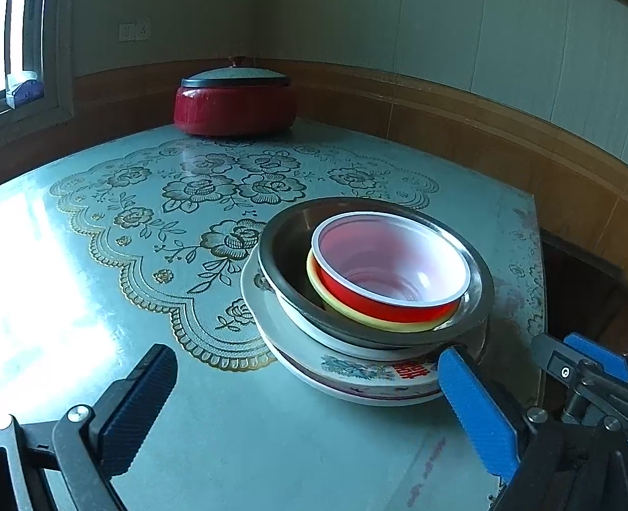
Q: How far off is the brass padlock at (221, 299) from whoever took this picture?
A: not visible
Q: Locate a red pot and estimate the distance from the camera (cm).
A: (234, 107), 63.2 centimetres
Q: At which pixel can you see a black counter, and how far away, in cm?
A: not in frame
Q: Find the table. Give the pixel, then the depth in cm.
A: (71, 306), 23.9 centimetres
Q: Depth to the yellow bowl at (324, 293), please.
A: around 19.6 centimetres
